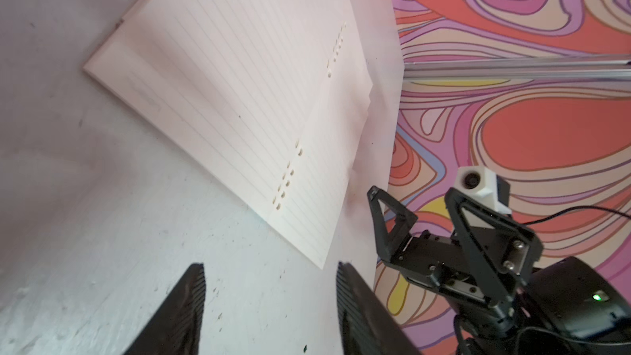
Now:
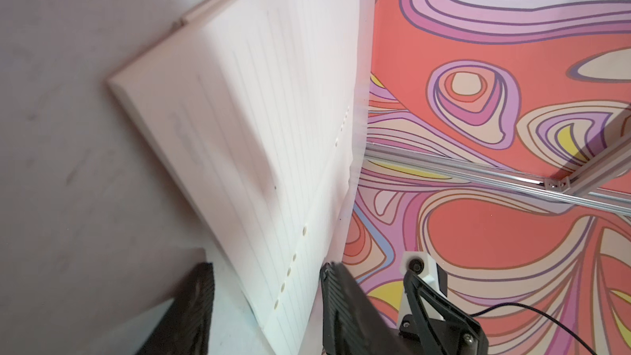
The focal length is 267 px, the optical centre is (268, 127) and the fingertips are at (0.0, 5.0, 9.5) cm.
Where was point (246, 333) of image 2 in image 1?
[255, 225]
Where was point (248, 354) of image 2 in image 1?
[265, 240]
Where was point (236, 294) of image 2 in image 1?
[232, 196]
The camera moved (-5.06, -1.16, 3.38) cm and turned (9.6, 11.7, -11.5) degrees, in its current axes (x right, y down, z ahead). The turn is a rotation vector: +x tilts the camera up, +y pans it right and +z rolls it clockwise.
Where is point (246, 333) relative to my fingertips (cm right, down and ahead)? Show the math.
Match in image 1: (255, 225)
Lens distortion: small
With the camera's turn undone = (255, 225) rotated by (-9.6, -11.7, 11.5) degrees = (169, 274)
Shift in x = 169 - 246 = -77 px
Pixels from centre = 169 - 268 = -99 px
Depth = (focal length · move right - pixels from centre · move ahead) / shift = (267 · (-5.06) - (-99) · 3.38) / (-77) = (-1351.02 - (-334.62)) / (-77) = -1016.4 / (-77) = 13.2 cm
Right of the camera ≈ -1.1 cm
Down from the camera ≈ 9.6 cm
From the fingertips = (right, down, depth) - fingertips = (-1.1, 9.6, 13.2) - (0.0, 5.0, 9.5) = (-1.1, 4.6, 3.7) cm
Would the fingertips close on that exact spot? no
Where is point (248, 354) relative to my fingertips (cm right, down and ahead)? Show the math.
Match in image 1: (265, 240)
Lens distortion: small
With the camera's turn undone = (265, 240) rotated by (-9.6, -11.7, 11.5) degrees = (176, 293)
Shift in x = 176 - 248 = -72 px
Pixels from centre = 176 - 268 = -92 px
Depth = (focal length · move right - pixels from centre · move ahead) / shift = (267 · (-5.06) - (-92) · 3.38) / (-72) = (-1351.02 - (-310.96)) / (-72) = -1040.06 / (-72) = 14.4 cm
Right of the camera ≈ -1.1 cm
Down from the camera ≈ 11.5 cm
From the fingertips = (right, down, depth) - fingertips = (-1.1, 11.5, 14.4) - (0.0, 5.0, 9.5) = (-1.1, 6.5, 4.9) cm
Would the fingertips close on that exact spot? no
